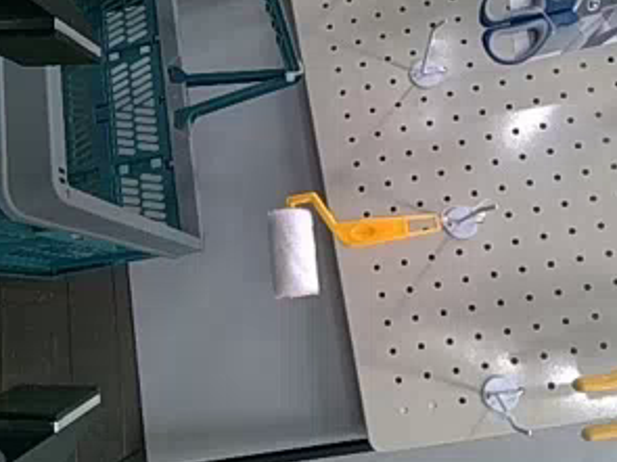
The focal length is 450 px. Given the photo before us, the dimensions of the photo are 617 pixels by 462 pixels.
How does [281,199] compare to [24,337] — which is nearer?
[24,337]

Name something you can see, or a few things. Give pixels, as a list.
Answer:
- crate (74,172)

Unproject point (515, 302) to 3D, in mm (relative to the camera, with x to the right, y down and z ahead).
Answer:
(209, 72, 452)

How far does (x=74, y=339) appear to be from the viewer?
1.486ft

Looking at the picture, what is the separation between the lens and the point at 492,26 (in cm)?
40.8

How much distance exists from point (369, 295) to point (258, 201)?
6.98 inches

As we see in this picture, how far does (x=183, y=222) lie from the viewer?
0.404 metres

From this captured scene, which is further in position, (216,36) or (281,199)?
(216,36)

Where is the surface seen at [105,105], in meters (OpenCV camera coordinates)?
(-0.195, -0.121, 0.436)

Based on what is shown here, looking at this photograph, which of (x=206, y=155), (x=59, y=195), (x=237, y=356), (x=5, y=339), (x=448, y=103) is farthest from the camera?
(x=206, y=155)

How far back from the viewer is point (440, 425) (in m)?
0.444

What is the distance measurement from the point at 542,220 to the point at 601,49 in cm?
20.3

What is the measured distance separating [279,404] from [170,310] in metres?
0.170

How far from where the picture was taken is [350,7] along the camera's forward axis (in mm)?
532

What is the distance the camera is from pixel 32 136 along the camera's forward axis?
21.6 cm

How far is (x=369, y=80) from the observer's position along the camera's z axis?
51.3 centimetres

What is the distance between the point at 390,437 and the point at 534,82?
1.331 feet

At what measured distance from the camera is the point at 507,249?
0.461 m
